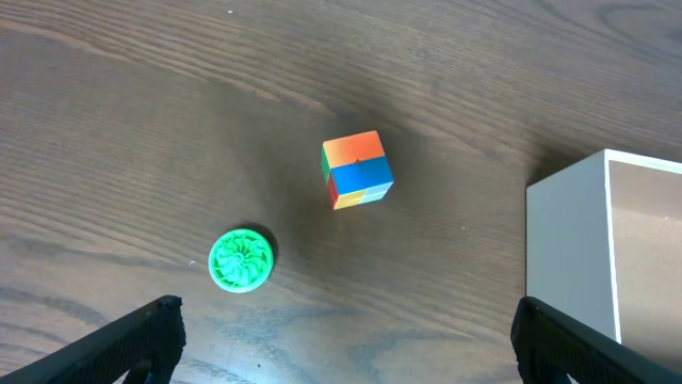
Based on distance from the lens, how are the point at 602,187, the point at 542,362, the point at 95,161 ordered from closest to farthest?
the point at 542,362 < the point at 602,187 < the point at 95,161

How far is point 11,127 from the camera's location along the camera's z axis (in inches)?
12.44

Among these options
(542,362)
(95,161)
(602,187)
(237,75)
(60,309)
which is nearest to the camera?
(542,362)

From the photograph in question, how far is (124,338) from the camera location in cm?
7.2

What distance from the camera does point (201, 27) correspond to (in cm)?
37.1

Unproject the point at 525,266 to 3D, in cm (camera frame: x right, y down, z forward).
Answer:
(17.7, 7.1, 33.4)

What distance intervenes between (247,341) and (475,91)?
34.4 centimetres

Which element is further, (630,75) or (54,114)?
(630,75)

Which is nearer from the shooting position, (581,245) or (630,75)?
(581,245)

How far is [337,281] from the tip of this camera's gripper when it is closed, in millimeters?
219

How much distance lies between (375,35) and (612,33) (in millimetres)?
310

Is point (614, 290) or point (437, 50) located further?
point (437, 50)

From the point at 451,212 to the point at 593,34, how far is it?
31.6 cm

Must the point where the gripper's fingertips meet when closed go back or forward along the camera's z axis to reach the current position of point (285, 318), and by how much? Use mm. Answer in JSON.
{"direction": "forward", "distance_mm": 201}

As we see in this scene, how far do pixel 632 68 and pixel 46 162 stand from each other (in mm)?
649

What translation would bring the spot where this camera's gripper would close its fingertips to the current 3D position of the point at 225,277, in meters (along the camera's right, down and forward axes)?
(-0.094, 0.035, 0.182)

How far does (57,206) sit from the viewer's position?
300 millimetres

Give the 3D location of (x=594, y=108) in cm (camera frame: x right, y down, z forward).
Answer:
(29.1, -9.8, 39.9)

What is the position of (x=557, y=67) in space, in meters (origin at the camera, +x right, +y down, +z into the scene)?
(0.256, -0.150, 0.411)

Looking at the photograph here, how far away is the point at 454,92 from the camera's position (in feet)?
1.258

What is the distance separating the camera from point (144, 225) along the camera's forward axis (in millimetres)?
304

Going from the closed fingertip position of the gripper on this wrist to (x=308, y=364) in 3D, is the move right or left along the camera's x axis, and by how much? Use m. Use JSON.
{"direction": "left", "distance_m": 0.029}

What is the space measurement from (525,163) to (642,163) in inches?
4.37

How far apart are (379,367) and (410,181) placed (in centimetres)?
17.2

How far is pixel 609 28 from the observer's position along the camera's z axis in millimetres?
439

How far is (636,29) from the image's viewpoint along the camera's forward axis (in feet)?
1.455

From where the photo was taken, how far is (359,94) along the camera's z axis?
369 millimetres
